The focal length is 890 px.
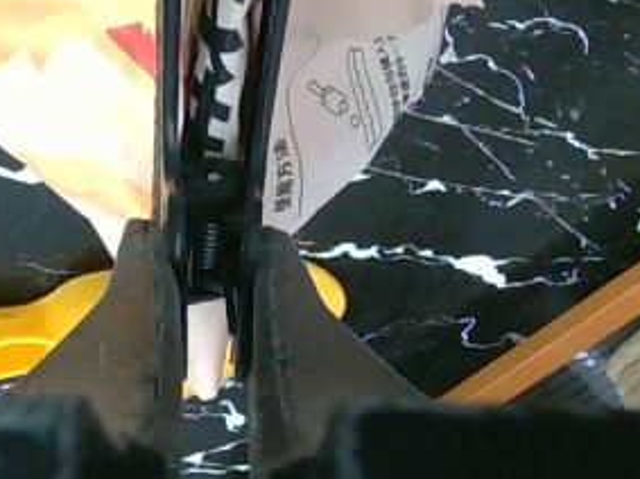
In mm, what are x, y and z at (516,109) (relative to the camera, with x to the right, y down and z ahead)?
(72, -48, 331)

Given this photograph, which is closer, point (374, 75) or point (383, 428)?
point (383, 428)

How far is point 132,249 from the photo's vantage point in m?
0.130

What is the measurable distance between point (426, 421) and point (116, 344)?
0.062m

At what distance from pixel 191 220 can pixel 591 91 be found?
24.2cm

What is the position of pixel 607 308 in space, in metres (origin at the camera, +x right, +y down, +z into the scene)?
(0.115, 0.027, 0.375)

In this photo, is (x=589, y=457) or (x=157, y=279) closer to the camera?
(x=589, y=457)

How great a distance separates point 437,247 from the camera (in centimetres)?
37.2

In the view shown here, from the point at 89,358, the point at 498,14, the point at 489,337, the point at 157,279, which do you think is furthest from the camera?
the point at 489,337

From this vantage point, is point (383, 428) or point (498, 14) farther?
point (498, 14)

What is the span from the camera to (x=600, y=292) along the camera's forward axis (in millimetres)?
377

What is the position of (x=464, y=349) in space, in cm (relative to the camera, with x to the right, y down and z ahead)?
(6.4, 4.8, 41.8)

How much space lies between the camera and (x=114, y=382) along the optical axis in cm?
8.3

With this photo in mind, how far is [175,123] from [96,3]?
0.058 metres

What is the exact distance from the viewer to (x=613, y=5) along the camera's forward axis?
308mm

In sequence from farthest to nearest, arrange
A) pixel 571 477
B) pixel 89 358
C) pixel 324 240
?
1. pixel 324 240
2. pixel 89 358
3. pixel 571 477

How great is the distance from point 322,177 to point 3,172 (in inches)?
6.62

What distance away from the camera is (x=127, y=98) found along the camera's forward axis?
0.174 m

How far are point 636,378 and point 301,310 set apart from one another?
31.8cm

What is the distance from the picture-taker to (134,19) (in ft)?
0.545

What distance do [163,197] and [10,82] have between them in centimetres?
6.9

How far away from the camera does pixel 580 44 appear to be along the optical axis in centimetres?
31.6

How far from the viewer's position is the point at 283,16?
0.381 feet
